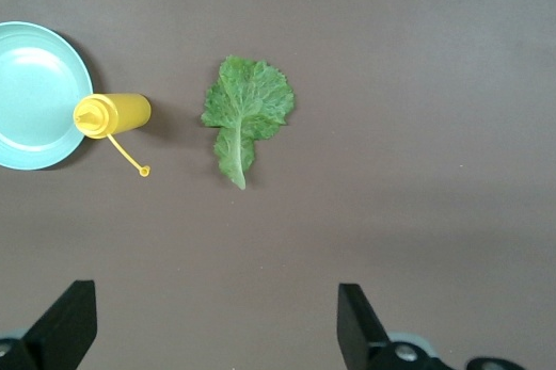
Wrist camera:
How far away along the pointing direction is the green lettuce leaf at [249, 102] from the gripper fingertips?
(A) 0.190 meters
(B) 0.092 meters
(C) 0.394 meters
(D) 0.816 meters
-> (C) 0.394 meters
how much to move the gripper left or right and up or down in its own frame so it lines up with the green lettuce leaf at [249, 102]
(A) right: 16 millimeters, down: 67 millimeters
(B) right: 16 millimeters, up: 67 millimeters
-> (B) right: 16 millimeters, up: 67 millimeters
